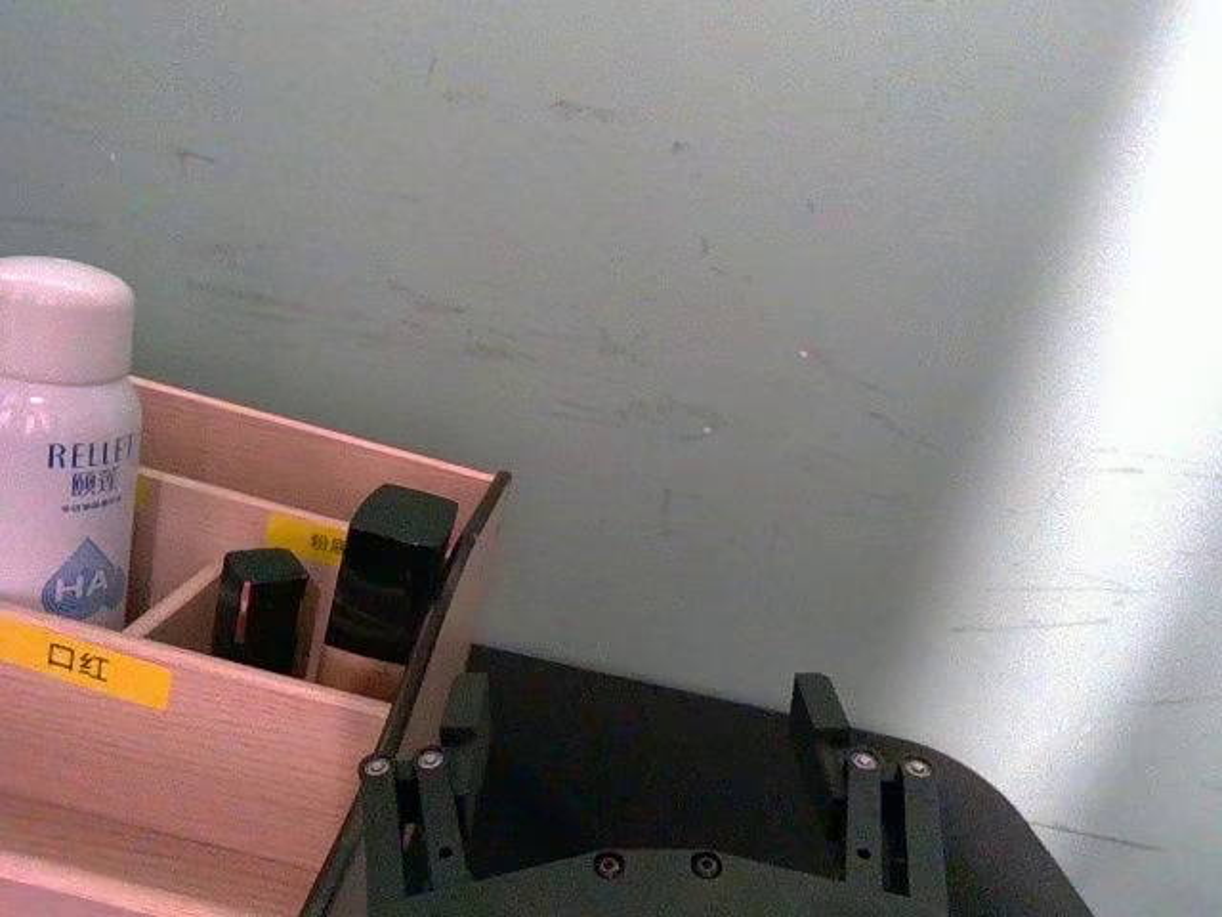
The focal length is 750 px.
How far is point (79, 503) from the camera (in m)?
0.210
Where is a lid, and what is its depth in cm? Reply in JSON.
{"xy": [65, 310], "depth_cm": 19.4}
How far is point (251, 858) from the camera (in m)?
0.218
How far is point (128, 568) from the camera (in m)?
0.258
